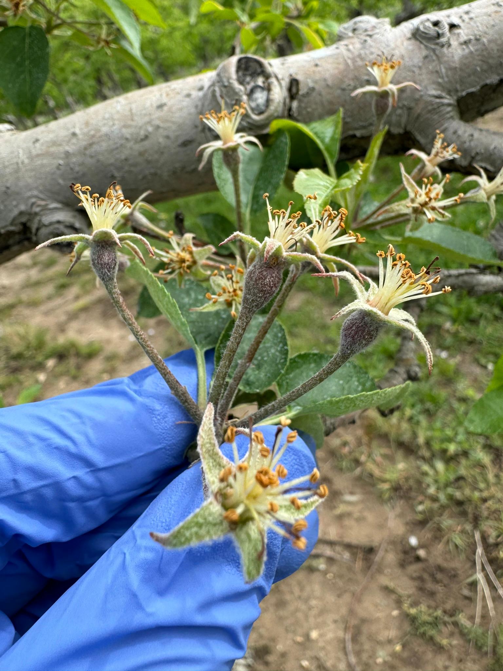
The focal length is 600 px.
Behind the green leaf @ 328,387, at a greater camera distance, sits the point at 60,202, by 4.4 cm.
The estimated depth of the fuzzy flower stem @ 257,341 from the camera is 12.4 cm.
From where the picture was taken, the knot on branch @ 249,89 is about 16.6 cm away.
The distance between the lens and the point at 129,550 is 11.6 cm.
Checking the point at 250,505 against the point at 429,53, the farther from the camera turns out to be the point at 429,53.
Going straight from the knot on branch @ 249,89 to the green leaf @ 328,387 covers 8.6 cm.
